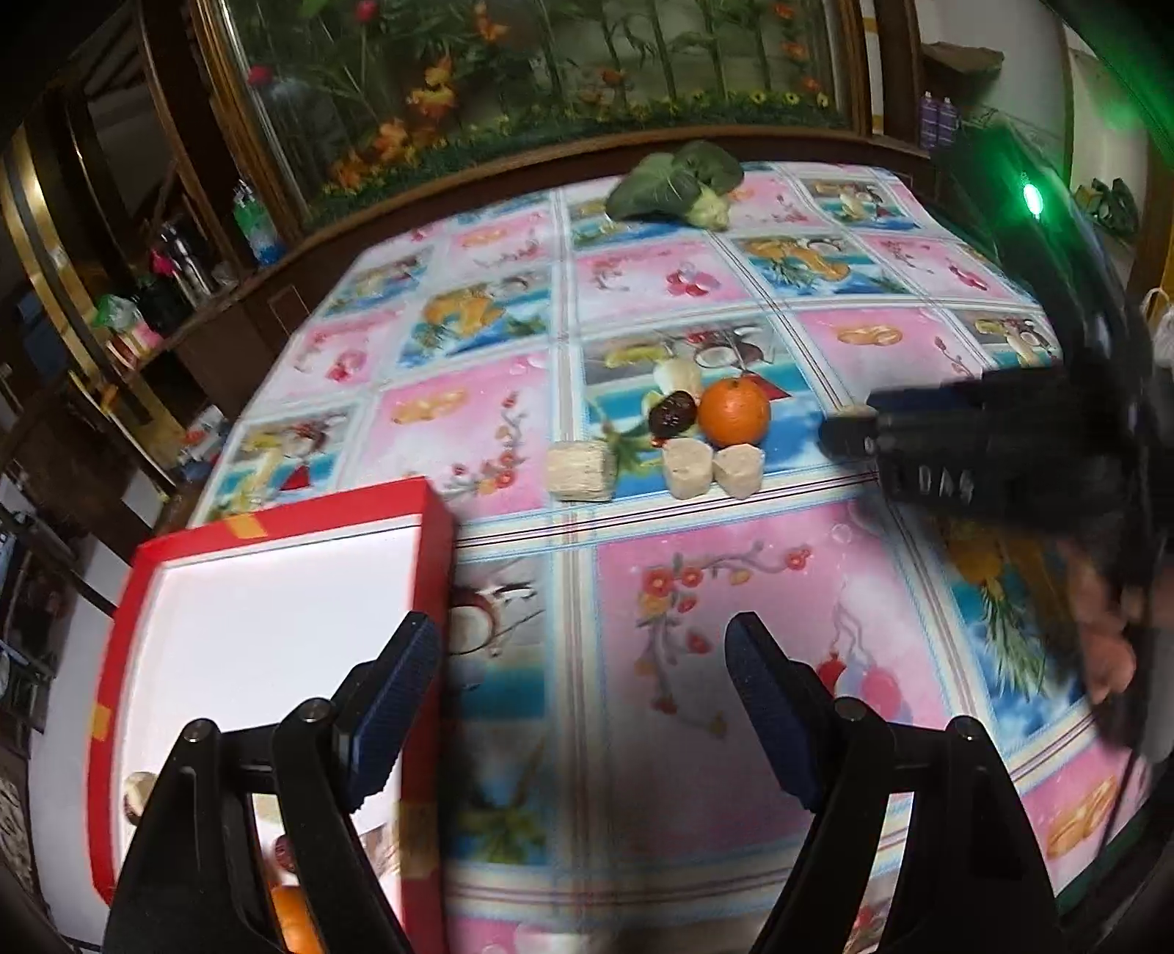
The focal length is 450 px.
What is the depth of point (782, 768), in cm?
6.9
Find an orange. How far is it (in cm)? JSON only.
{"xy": [735, 409], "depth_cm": 18.5}
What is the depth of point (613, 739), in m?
0.138
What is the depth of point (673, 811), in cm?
11.8
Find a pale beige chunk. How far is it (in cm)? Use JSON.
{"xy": [687, 459], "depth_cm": 19.0}
